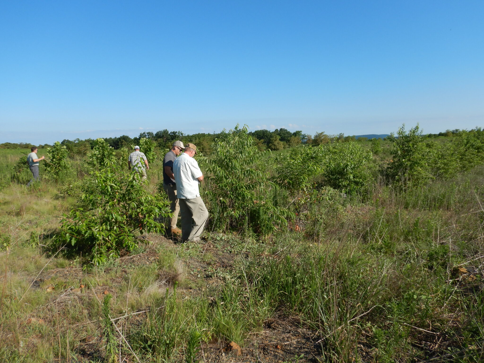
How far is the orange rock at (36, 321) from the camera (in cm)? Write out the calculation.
Endpoints: (26, 321), (44, 321)
Actual size ~ 18.7 cm
Size in the image = 44 - 26 = 18 px
Focal length ~ 270 px
Depth = focal length * actual size / size in the image = 270 * 18.7 / 18 = 280.5 cm
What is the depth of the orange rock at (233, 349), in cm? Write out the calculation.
Endpoints: (225, 346), (241, 353)
Actual size ~ 15.4 cm
Size in the image = sqrt((241 - 225)**2 + (353 - 346)**2) = 17 px
Depth = focal length * actual size / size in the image = 270 * 15.4 / 17 = 244.6 cm
